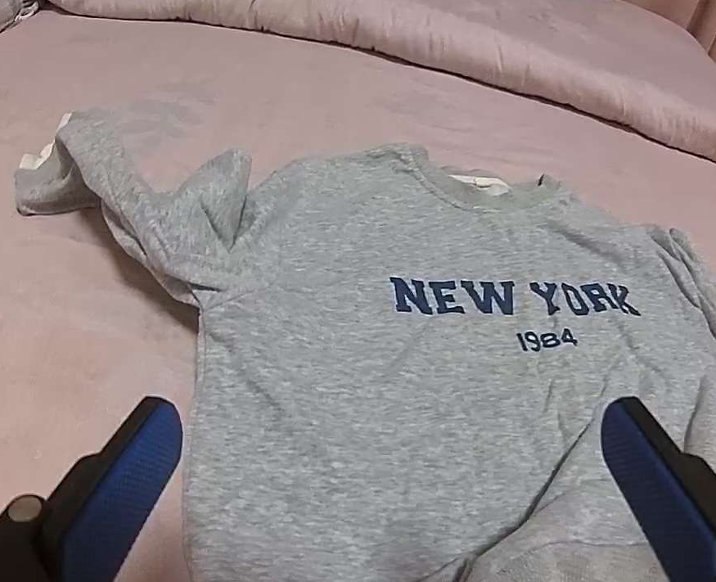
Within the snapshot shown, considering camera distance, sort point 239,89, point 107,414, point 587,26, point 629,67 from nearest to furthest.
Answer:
point 107,414 → point 239,89 → point 629,67 → point 587,26

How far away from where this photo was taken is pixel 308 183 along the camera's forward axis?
40.6 centimetres

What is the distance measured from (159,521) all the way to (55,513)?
0.535 ft

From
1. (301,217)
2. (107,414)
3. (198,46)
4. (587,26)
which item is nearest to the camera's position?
(107,414)

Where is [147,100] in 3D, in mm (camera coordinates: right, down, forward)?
(-226, -196, 474)

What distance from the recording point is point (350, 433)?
9.95 inches

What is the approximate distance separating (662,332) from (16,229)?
515 millimetres

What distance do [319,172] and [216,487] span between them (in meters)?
0.28

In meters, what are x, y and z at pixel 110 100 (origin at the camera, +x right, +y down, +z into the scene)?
(-0.268, -0.197, 0.463)

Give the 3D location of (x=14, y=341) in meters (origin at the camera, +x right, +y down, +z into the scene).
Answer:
(-0.209, 0.034, 0.254)

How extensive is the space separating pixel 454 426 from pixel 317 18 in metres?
0.59

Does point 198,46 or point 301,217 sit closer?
point 301,217

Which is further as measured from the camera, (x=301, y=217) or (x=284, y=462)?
(x=301, y=217)

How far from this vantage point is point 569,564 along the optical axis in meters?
0.18

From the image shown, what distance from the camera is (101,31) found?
57.9cm

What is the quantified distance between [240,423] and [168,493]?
2.07 inches

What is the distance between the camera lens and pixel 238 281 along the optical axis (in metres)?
0.28

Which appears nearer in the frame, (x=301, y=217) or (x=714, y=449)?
(x=714, y=449)

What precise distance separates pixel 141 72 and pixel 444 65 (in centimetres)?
40.3

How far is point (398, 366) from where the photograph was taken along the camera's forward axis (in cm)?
29.3

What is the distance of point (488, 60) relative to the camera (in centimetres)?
63.1

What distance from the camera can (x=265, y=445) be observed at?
241 millimetres

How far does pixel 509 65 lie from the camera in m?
0.63
